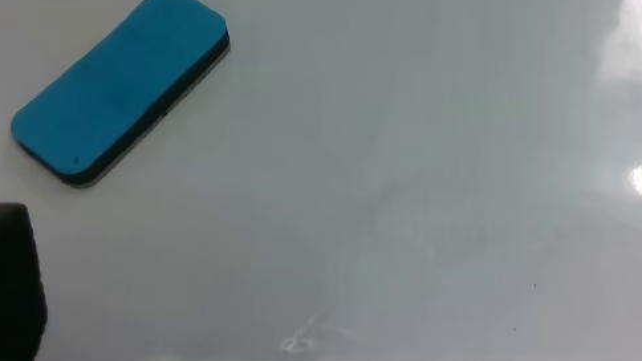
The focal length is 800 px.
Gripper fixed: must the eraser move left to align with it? no
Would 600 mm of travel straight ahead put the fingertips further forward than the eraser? yes
